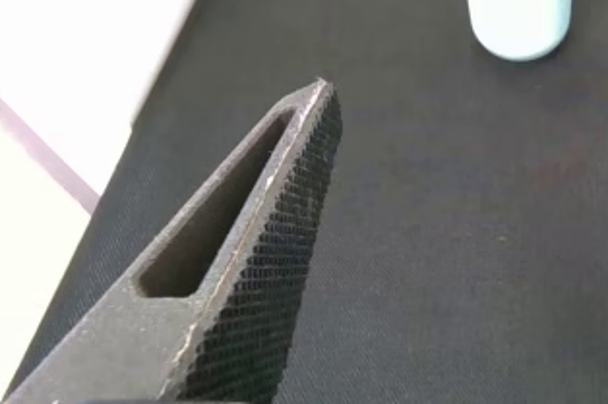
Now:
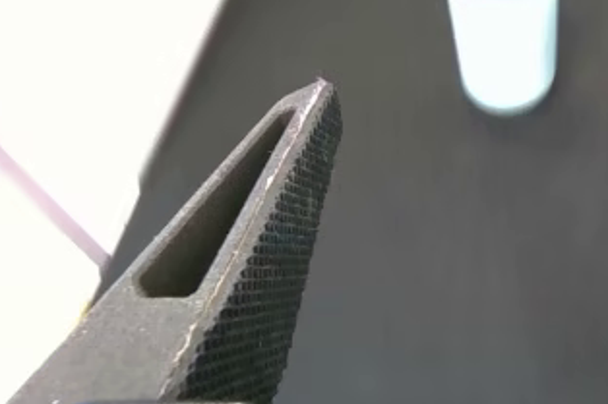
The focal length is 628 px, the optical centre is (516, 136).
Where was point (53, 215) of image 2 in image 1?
[43, 155]
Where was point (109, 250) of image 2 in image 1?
[97, 190]
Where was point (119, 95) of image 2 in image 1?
[111, 32]
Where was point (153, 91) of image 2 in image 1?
[149, 30]
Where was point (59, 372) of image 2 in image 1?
on the gripper
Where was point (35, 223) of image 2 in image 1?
[25, 162]
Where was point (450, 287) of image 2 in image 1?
[454, 240]
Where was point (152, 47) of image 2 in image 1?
out of view
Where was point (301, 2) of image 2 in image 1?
out of view
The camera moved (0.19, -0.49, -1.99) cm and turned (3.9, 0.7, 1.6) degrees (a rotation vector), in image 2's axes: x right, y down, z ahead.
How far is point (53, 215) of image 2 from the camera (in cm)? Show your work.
Match in image 1: (43, 155)
Lens distortion: too large to triangulate
Depth ≈ 37.4 cm
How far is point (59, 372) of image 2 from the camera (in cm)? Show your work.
Match in image 1: it moves with the camera, so can't triangulate
Depth ≈ 6.7 cm
